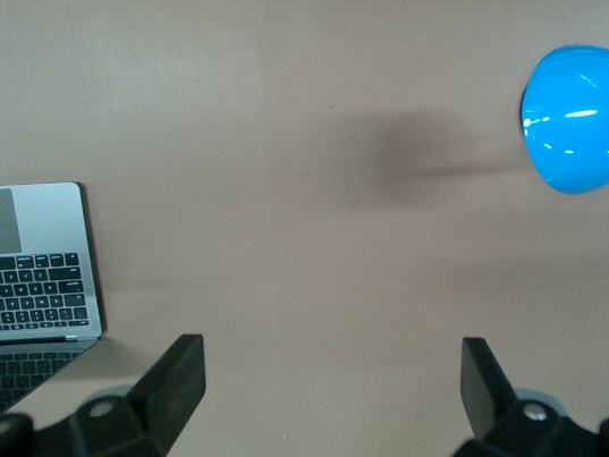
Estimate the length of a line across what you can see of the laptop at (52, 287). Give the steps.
Physical span ≈ 23.0 cm
Edge pixels: (52, 184), (52, 375)
Apparent span = 375 - 184 = 191 px
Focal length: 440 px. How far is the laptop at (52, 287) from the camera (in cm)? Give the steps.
Distance = focal length * physical span / apparent span = 440 * 23.0 / 191 = 53.0 cm
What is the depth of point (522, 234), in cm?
58.3
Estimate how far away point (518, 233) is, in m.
0.582
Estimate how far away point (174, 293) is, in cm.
58.3
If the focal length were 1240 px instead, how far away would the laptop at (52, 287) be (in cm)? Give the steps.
Distance = focal length * physical span / apparent span = 1240 * 23.0 / 191 = 149.3 cm
